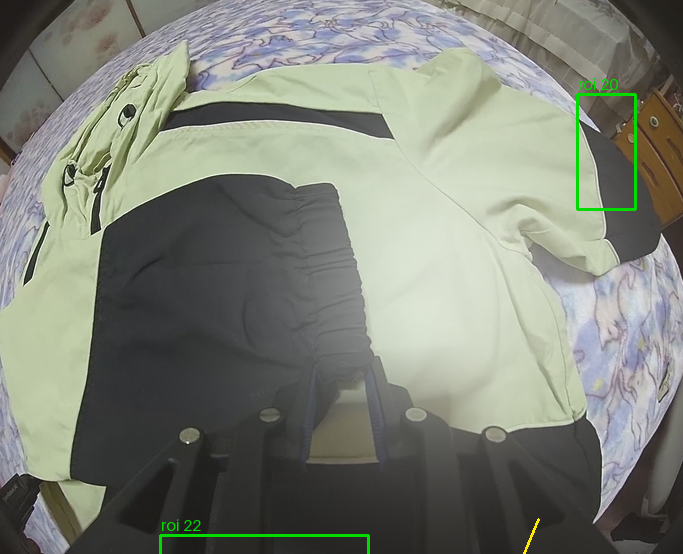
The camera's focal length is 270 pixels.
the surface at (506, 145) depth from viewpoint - 6 inches
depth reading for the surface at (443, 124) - 6 inches
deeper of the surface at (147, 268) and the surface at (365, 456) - the surface at (147, 268)
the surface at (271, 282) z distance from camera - 5 inches
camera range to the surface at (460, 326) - 5 inches
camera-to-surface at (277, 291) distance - 5 inches
